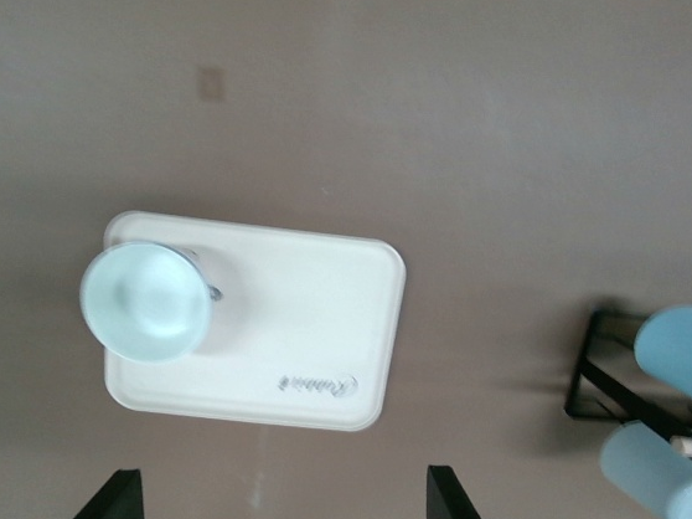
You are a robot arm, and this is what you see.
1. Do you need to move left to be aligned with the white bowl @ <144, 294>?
Yes
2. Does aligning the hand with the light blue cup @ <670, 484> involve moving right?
Yes
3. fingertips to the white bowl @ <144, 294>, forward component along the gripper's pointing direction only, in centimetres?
33.1 centimetres
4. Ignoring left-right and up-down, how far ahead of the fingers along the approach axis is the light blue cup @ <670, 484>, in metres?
0.244 metres
